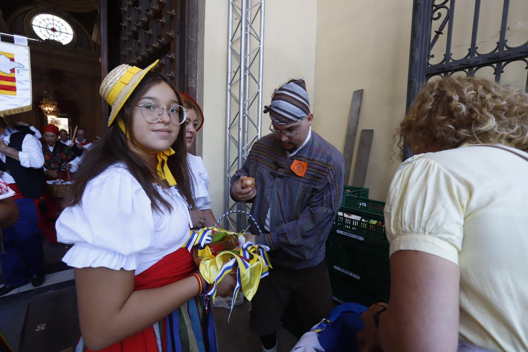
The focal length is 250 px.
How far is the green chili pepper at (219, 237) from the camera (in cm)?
132.2
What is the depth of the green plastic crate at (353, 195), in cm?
288.3
